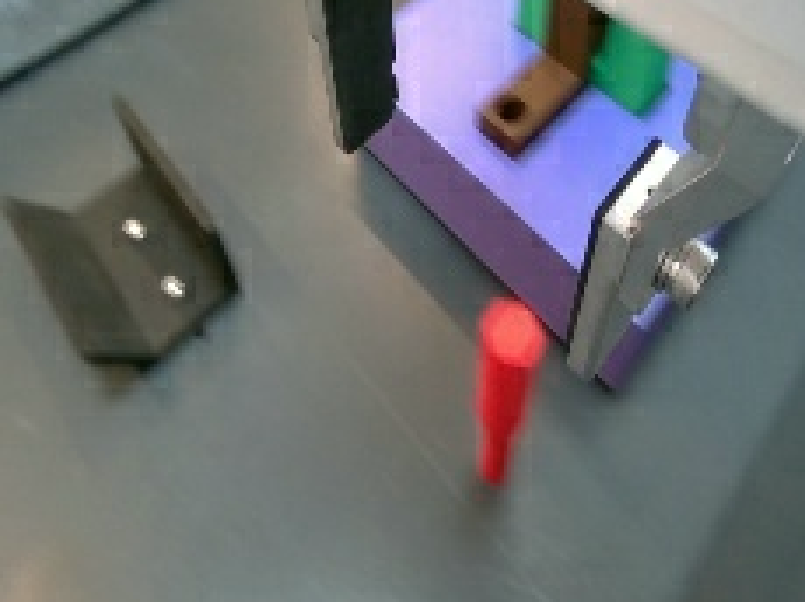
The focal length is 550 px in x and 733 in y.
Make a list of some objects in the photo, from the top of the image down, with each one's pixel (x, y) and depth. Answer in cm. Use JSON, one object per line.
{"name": "black metal bracket", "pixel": [141, 267], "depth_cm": 34.6}
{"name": "red peg", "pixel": [512, 341], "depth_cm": 20.8}

